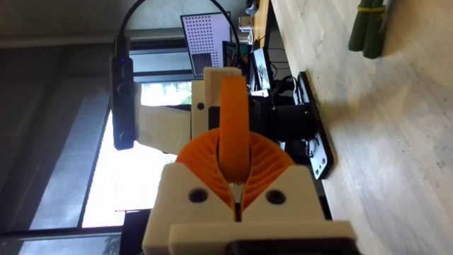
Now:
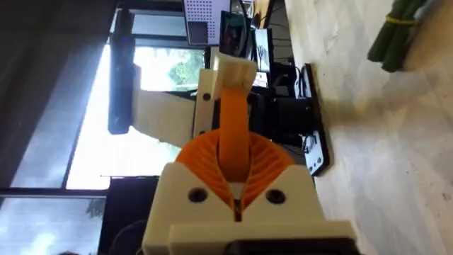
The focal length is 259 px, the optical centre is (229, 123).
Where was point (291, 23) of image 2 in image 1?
[284, 38]
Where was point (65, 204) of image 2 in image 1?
[82, 243]
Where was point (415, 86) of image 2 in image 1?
[396, 66]
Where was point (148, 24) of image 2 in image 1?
[157, 62]
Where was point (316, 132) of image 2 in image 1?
[317, 134]
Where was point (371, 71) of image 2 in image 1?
[358, 64]
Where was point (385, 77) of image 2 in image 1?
[370, 66]
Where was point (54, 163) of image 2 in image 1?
[70, 202]
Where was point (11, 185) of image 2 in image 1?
[30, 227]
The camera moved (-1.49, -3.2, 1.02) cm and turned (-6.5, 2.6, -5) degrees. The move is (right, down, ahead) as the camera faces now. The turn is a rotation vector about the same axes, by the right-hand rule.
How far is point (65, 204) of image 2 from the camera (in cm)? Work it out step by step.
In image 1: (82, 243)
Lens distortion: small
With the camera's turn undone = (82, 243) rotated by (6.5, -2.6, 5) degrees = (64, 198)
Disparity in y = 198 − 204 = -6 px, too small to triangulate
Estimated depth ≈ 216.4 cm
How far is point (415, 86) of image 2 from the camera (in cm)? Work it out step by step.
In image 1: (396, 66)
Lens distortion: small
With the camera's turn undone = (396, 66) rotated by (6.5, -2.6, 5) degrees = (390, 51)
Disparity in y = 51 − 86 = -35 px
Pixels from centre = 51 − 123 = -72 px
Depth = (focal length × move down − pixels from centre × move ahead) / disparity = (259 × (-3.2) − (-72) × 1.02) / (-35) = (-828.8 − (-73.44)) / (-35) = -755.36 / (-35) = 21.6 cm
